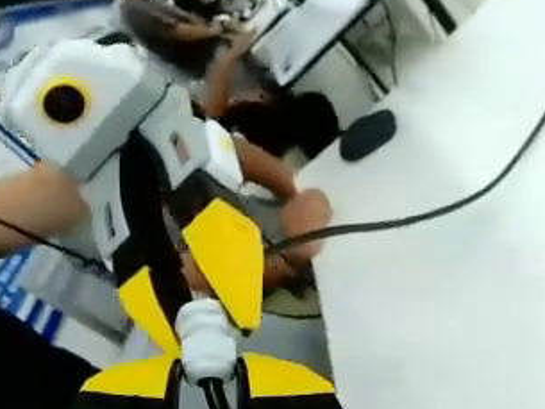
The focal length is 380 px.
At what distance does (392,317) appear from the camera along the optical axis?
12.98 inches

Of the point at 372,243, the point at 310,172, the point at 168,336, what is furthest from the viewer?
the point at 310,172

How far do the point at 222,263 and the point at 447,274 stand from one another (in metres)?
0.261

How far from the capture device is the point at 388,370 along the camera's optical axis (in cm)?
29.2

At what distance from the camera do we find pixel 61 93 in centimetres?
15.6

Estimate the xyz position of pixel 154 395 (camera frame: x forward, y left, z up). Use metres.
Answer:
(0.079, 0.026, -0.046)

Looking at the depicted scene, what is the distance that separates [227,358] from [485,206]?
0.311m

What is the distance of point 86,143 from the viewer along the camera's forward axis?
0.587 ft

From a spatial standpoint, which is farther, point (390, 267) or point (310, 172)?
point (310, 172)

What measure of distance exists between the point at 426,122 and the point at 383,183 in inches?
4.13

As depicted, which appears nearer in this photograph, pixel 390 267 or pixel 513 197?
pixel 513 197

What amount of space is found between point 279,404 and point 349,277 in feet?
1.101

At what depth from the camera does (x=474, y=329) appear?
0.855 feet

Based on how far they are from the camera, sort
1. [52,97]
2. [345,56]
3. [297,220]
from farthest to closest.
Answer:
[345,56]
[297,220]
[52,97]

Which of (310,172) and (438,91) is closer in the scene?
(438,91)

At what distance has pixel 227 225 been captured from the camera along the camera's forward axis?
0.136 metres

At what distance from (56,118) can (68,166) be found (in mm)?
31

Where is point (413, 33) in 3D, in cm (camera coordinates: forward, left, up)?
(191.3, -85.6, 94.5)

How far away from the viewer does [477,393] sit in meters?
0.222

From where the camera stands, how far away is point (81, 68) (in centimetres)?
15.3

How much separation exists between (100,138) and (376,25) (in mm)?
2416

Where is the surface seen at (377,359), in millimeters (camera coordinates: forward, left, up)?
(308, -98, -137)

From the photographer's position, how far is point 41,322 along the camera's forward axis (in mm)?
1198
